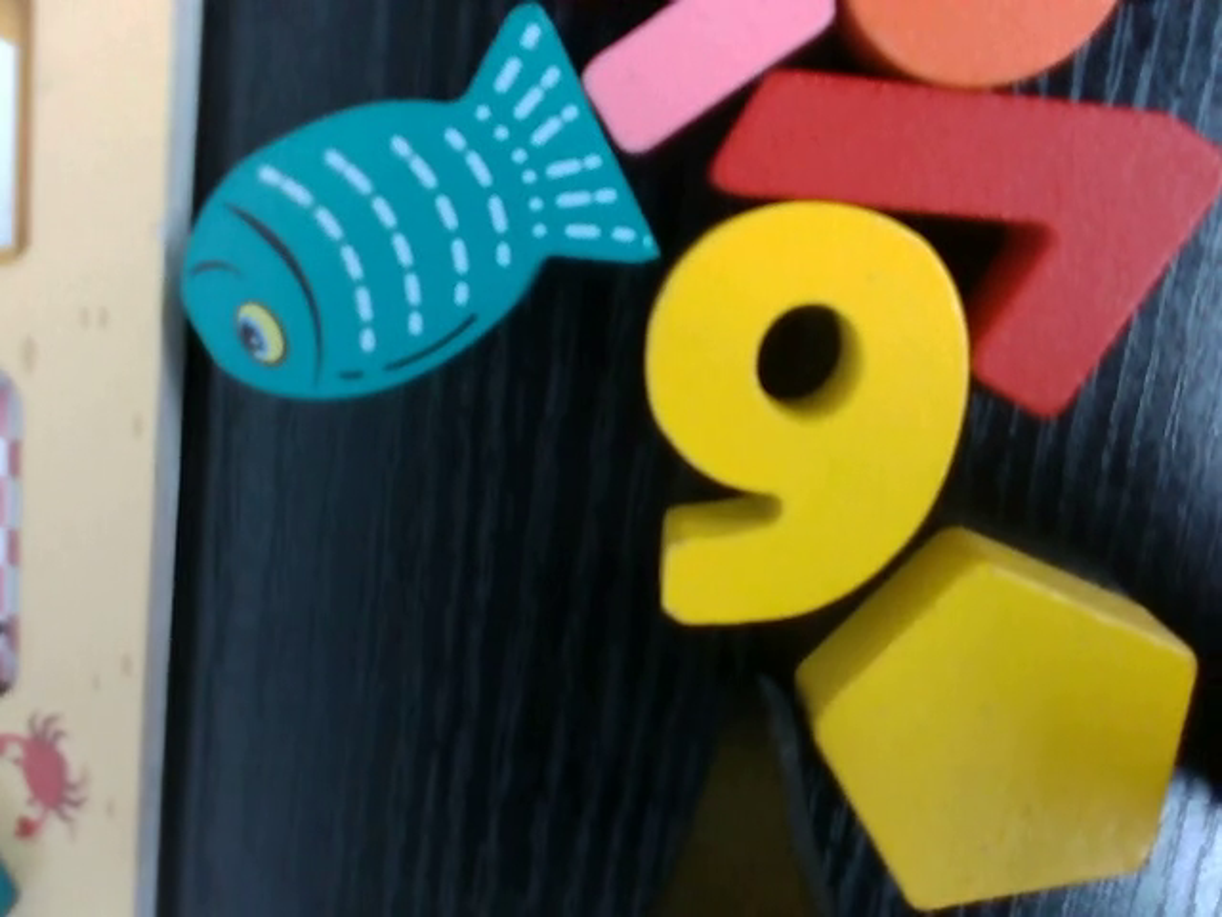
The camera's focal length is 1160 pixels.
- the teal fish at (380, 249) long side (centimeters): 3.9
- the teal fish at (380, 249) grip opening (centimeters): 2.2
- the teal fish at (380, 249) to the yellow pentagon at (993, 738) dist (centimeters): 7.0
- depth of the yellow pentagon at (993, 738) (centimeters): 10.7
